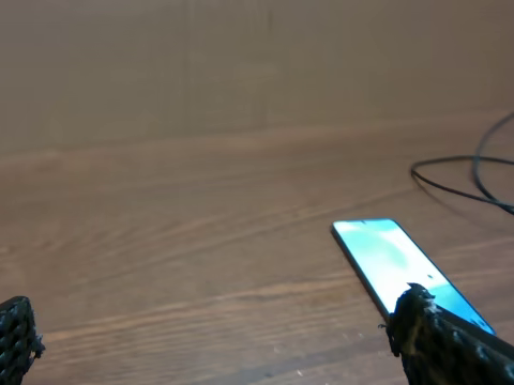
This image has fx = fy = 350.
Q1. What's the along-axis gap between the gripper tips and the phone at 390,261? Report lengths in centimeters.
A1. Approx. 20.3 cm.

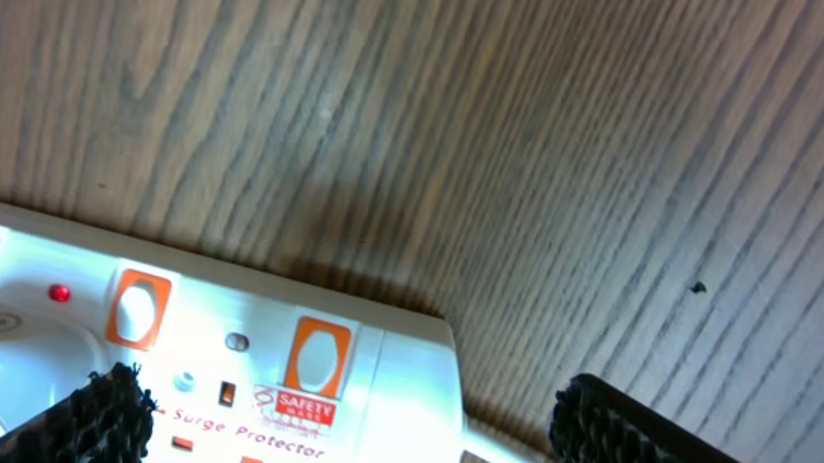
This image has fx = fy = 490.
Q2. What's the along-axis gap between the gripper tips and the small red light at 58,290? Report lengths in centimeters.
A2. Approx. 4.8 cm.

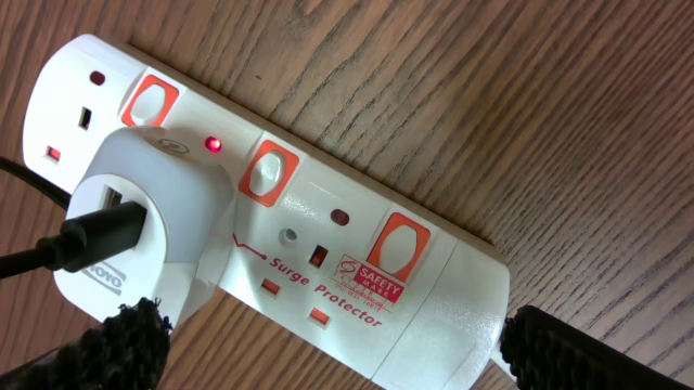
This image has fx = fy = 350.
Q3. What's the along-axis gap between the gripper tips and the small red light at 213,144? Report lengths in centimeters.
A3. Approx. 5.4 cm.

